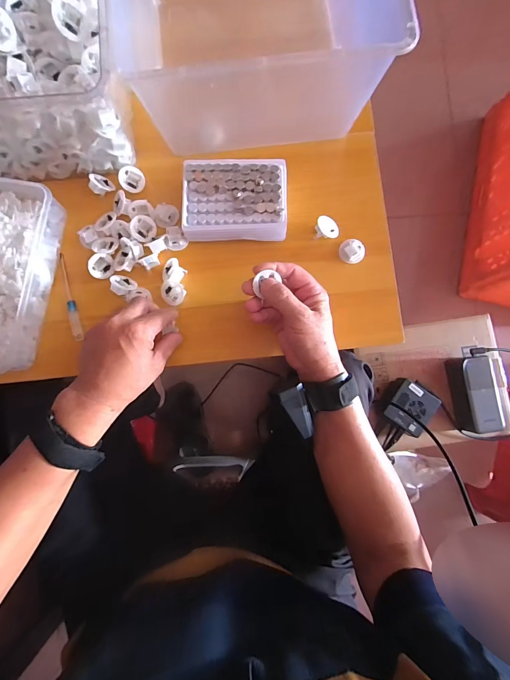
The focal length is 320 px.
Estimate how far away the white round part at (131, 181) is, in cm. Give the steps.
Opposite edges: (131, 165), (131, 193)
Actual size: about 3.8 cm
Apparent size = 193 - 165 = 28 px
Distance = focal length * actual size / apparent size = 320 * 3.8 / 28 = 43.4 cm
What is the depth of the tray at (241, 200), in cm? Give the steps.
Opposite edges: (182, 200), (287, 200)
Actual size: about 13.7 cm
Apparent size = 287 - 182 = 105 px
Distance = focal length * actual size / apparent size = 320 * 13.7 / 105 = 41.8 cm
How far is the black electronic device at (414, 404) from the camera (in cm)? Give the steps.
Opposite edges: (384, 391), (430, 422)
Actual size: about 9.7 cm
Apparent size = sqrt((430 - 384)^2 + (422 - 391)^2) = 55 px
Distance = focal length * actual size / apparent size = 320 * 9.7 / 55 = 56.4 cm
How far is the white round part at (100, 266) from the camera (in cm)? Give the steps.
Opposite edges: (87, 266), (114, 266)
Actual size: about 3.6 cm
Apparent size = 114 - 87 = 27 px
Distance = focal length * actual size / apparent size = 320 * 3.6 / 27 = 42.7 cm
